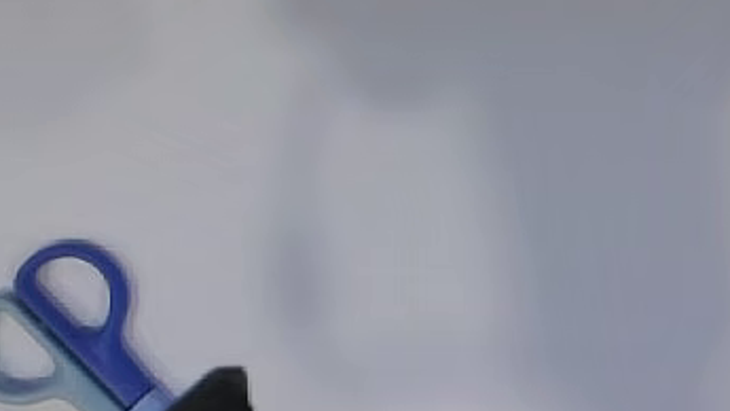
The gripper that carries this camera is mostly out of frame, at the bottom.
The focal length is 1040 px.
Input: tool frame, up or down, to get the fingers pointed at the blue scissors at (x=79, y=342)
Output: Move the gripper down.
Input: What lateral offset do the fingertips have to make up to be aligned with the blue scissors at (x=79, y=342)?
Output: Something like 0.126 metres to the left.
